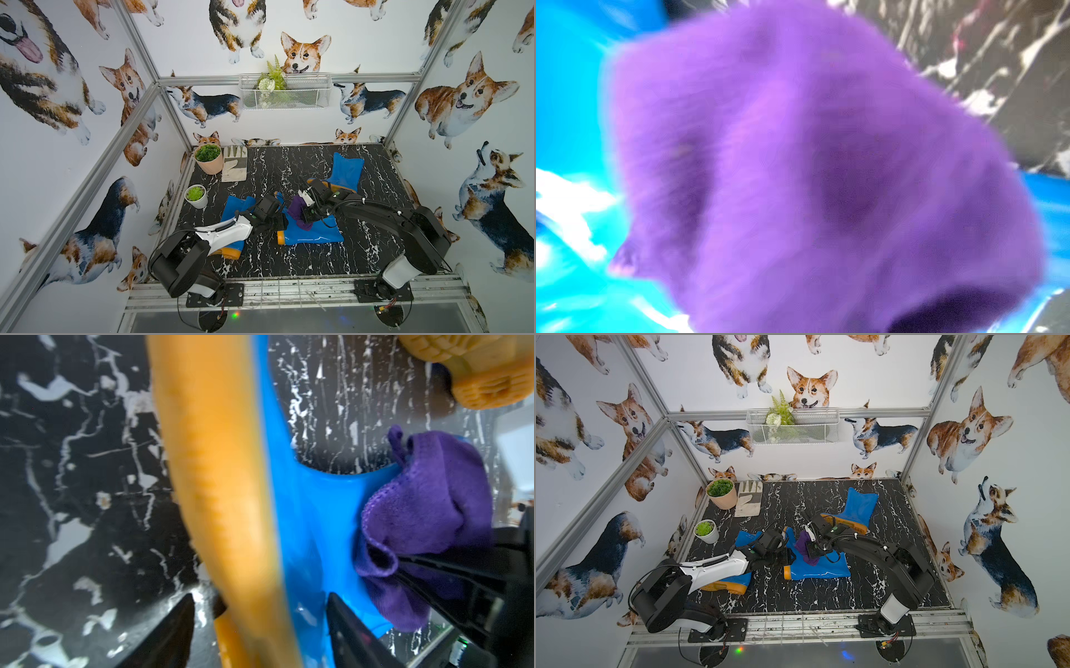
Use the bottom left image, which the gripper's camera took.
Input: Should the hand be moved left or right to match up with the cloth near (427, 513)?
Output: right
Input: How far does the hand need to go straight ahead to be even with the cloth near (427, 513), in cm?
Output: 5.0 cm
